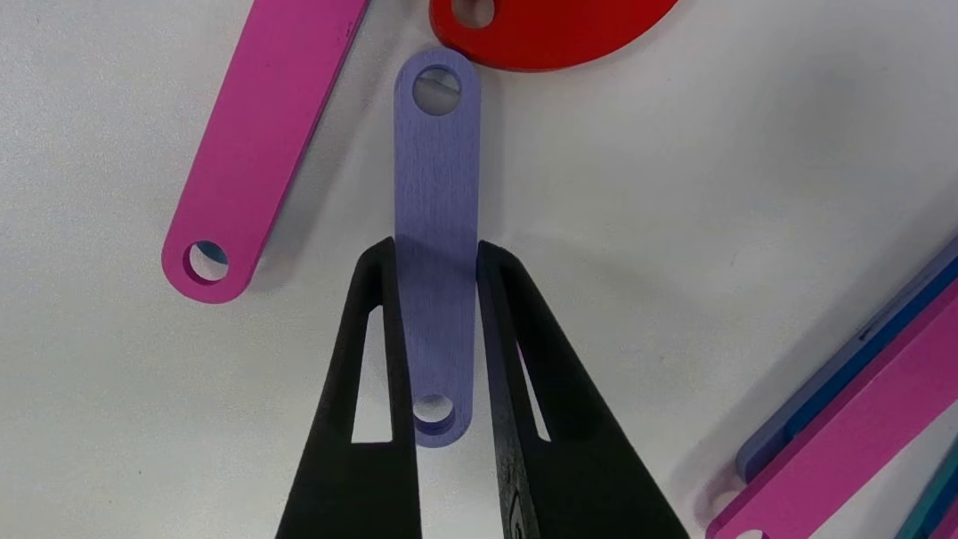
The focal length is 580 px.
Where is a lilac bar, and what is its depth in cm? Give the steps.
Pixel: (437, 191)
Edges: (432, 446), (438, 47)
Apparent span = sqrt((438 - 432)^2 + (446 - 47)^2) = 399 px
Actual span ≈ 8.5 cm
Depth = focal length * actual span / apparent span = 580 * 8.5 / 399 = 12.4 cm
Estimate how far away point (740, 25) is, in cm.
12.2
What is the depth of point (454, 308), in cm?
12.2
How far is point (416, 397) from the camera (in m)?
0.127
